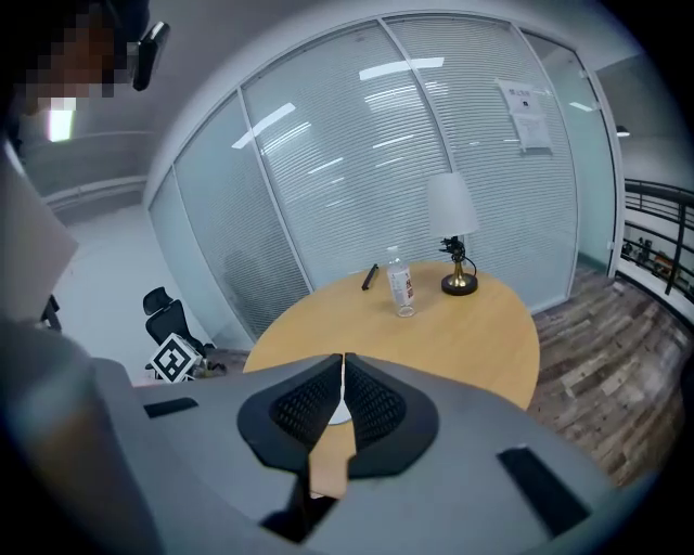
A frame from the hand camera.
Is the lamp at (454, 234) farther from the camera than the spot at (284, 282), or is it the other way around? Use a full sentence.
In this photo, of the lamp at (454, 234) and the spot at (284, 282), the more distant one is the spot at (284, 282).
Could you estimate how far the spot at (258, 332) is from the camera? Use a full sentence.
The distance from the camera to the spot at (258, 332) is 1695 mm.
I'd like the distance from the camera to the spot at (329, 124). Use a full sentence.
From the lens, the spot at (329, 124) is about 802 mm away.
